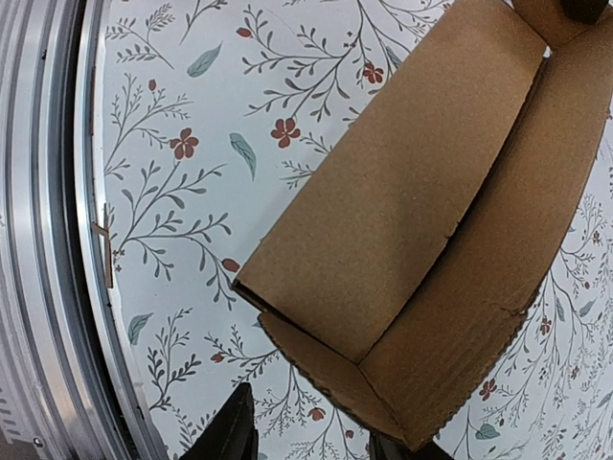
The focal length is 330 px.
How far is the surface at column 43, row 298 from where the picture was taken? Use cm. 17.6 centimeters
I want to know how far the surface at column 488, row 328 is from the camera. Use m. 0.063 meters
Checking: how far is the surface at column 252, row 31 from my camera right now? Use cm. 19.1 centimeters
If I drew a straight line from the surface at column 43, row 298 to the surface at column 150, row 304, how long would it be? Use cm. 8.9 centimeters
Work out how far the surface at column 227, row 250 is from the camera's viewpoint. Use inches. 7.6 inches
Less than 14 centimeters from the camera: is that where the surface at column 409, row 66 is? Yep
